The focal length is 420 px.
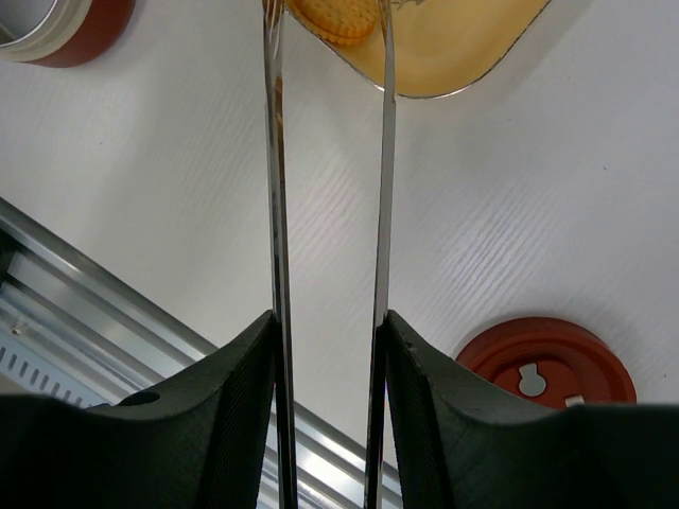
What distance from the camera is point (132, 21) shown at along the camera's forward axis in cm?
26.0

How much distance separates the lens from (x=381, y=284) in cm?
28.0

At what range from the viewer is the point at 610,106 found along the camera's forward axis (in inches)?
9.14

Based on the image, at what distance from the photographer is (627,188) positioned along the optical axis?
242mm

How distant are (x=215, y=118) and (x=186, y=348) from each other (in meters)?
0.172

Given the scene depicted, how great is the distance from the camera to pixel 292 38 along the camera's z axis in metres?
0.249

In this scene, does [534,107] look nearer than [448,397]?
No

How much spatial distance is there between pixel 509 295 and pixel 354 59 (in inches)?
6.79

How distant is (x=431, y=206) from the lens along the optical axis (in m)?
0.262

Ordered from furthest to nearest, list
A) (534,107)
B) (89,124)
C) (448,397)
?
(89,124) > (534,107) > (448,397)

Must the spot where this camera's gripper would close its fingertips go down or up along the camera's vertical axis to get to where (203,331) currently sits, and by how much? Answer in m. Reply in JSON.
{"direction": "down", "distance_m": 0.035}

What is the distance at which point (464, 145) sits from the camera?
25.0cm

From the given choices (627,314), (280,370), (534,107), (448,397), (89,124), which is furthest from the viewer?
(89,124)

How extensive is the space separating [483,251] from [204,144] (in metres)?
0.195

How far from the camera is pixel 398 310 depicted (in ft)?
0.932

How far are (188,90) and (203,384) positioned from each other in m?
0.239

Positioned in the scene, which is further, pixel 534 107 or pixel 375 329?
pixel 375 329

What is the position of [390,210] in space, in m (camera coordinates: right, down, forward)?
(0.033, -0.030, 0.266)

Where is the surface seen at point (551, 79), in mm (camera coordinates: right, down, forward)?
(120, -102, 233)

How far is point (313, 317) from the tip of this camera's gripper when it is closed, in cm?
14.9

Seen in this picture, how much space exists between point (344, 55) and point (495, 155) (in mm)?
107

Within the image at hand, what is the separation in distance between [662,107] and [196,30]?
0.276 metres

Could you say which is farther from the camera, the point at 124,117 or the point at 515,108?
the point at 124,117

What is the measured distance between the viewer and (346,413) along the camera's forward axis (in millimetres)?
312

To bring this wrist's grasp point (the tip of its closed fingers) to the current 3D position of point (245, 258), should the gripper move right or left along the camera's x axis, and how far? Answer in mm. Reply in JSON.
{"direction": "left", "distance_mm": 62}

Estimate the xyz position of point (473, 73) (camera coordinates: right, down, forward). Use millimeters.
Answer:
(69, -94, 211)

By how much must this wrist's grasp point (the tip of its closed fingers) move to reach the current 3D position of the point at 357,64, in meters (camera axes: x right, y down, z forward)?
(0.013, -0.122, 0.067)
